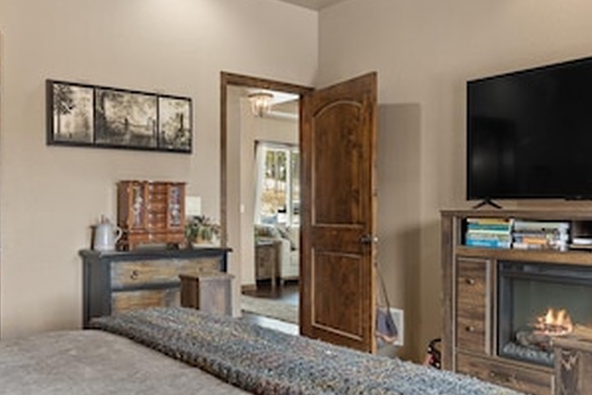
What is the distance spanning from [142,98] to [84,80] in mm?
419

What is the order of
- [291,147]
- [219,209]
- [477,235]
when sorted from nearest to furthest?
[477,235] < [219,209] < [291,147]

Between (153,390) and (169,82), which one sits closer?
(153,390)

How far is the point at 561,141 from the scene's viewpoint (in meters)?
3.43

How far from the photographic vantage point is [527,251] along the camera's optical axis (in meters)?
3.25

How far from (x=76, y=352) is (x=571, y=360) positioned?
142cm

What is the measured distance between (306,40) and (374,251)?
1994mm

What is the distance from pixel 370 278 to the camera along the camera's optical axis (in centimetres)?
405

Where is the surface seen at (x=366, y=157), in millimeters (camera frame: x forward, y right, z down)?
(4078, 462, -270)

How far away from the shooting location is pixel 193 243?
154 inches

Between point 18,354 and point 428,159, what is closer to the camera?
point 18,354

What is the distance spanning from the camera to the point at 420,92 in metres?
4.30

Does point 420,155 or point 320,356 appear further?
point 420,155

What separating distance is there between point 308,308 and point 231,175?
3064mm

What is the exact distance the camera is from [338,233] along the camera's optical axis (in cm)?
435

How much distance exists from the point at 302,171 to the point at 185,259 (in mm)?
1439

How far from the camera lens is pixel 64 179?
3.42 meters

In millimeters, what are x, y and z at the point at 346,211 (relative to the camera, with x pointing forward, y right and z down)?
(4287, 345, 112)

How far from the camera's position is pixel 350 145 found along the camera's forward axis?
13.9ft

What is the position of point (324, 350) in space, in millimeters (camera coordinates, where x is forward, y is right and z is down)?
(1702, 76, 463)

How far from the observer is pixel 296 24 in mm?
4845

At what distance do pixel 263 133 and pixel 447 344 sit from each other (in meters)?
5.91

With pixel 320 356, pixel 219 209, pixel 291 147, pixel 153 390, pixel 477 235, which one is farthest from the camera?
pixel 291 147
